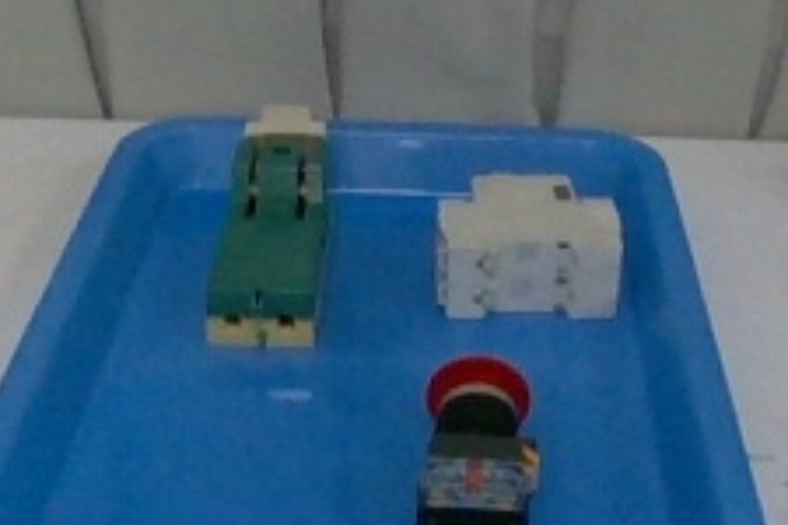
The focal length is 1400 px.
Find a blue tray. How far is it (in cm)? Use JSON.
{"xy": [148, 467], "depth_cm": 51.5}
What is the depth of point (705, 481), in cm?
47.8
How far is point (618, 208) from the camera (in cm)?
66.1
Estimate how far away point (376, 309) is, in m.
0.608
